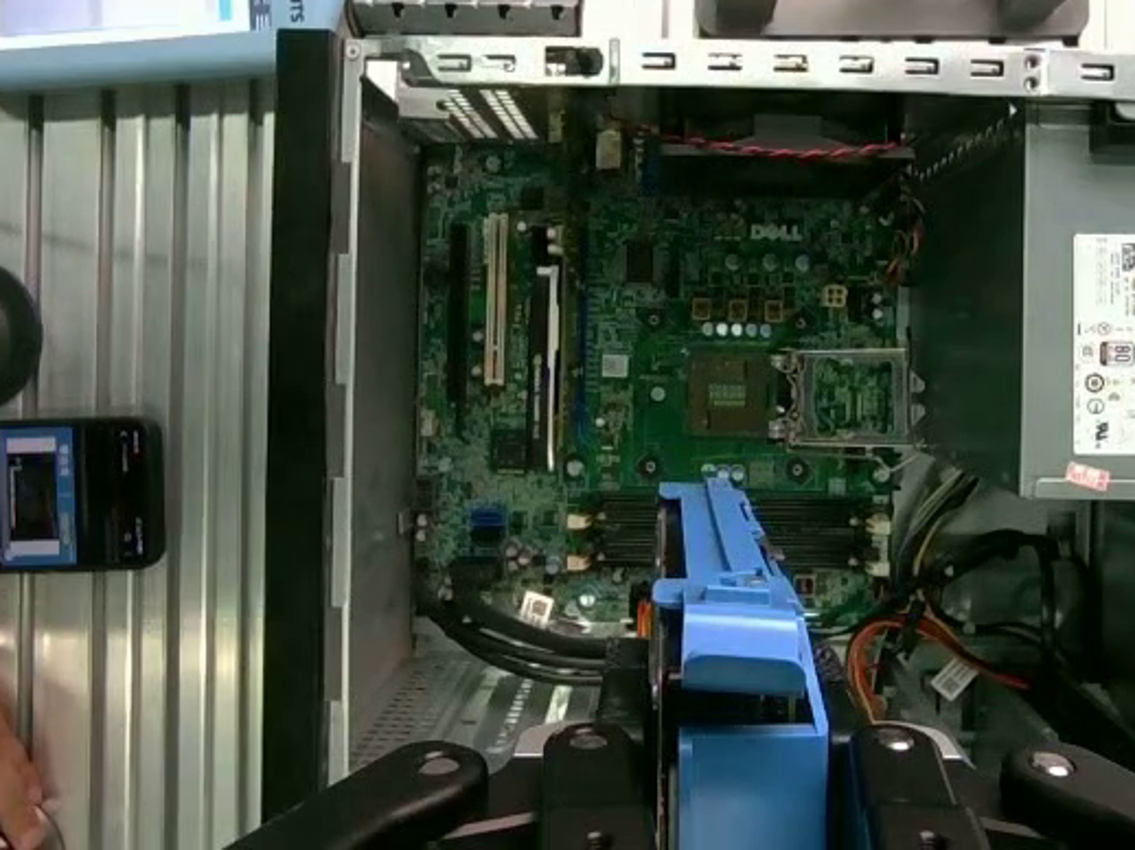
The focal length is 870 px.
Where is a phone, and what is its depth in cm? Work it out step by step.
Pixel: (66, 489)
Endpoints: (65, 420), (69, 571)
Size in the image = √((69 - 65)² + (571 - 420)²) = 151 px
Physical size ≈ 7.9 cm
Depth = focal length × physical size / size in the image = 870 × 7.9 / 151 = 45.5 cm
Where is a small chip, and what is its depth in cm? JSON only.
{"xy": [612, 362], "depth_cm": 44.3}
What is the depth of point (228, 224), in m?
0.46
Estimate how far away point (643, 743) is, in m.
0.12
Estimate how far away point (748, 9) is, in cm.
44.1
